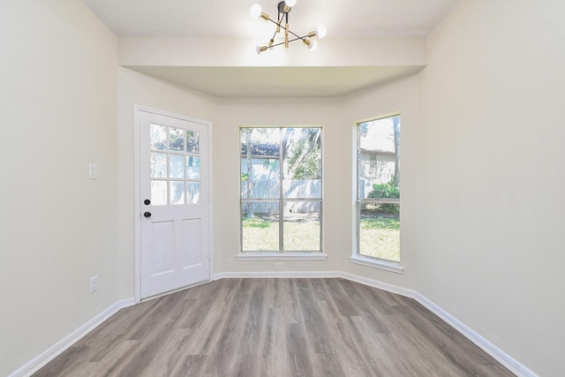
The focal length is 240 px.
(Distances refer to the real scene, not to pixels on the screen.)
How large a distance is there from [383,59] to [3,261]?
136 inches

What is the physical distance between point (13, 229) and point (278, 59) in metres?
2.51

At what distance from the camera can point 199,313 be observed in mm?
2332

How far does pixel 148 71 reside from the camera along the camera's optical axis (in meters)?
2.59

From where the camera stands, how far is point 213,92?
10.3 feet

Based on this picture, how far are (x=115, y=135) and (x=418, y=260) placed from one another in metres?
3.48

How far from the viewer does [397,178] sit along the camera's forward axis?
2932 mm

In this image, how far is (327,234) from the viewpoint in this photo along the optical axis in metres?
3.36

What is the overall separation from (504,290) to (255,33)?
303 centimetres

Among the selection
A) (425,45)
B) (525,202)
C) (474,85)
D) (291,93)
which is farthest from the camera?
(291,93)

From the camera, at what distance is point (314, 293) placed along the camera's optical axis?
278 cm

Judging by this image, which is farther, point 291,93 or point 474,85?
point 291,93

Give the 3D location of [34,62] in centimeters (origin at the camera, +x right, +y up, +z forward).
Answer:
(-171, 87, 165)

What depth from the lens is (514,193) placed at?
1.60m

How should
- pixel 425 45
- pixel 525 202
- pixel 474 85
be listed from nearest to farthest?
pixel 525 202 < pixel 474 85 < pixel 425 45

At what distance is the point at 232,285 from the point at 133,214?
1.43 m

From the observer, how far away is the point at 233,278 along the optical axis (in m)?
3.27

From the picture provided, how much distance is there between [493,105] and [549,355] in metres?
1.61

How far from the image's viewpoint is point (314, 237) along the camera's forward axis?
136 inches

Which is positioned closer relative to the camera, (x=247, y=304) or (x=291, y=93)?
(x=247, y=304)

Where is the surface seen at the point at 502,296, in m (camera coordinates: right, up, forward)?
(1.54, -0.75, 1.68)

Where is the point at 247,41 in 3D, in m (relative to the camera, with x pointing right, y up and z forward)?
(-0.37, 1.54, 2.53)
